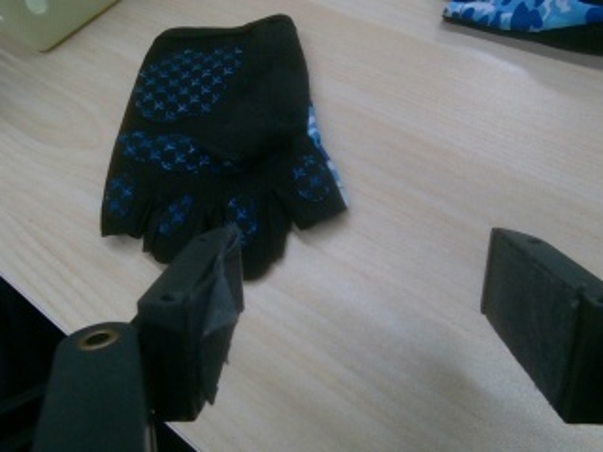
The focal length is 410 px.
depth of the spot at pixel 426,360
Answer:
It's roughly 12.4 cm from the lens.
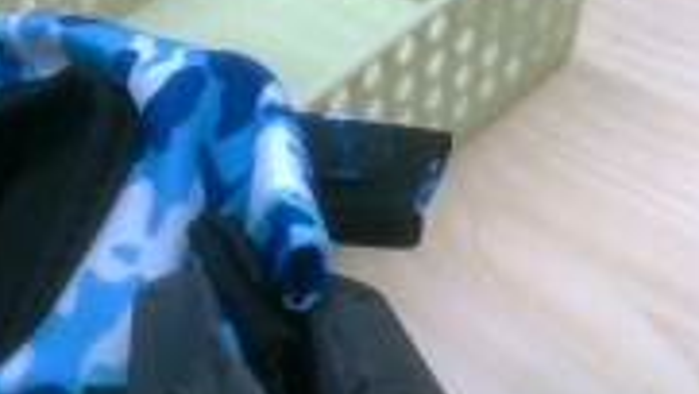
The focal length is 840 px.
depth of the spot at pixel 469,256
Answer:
It's roughly 31.6 cm from the lens.
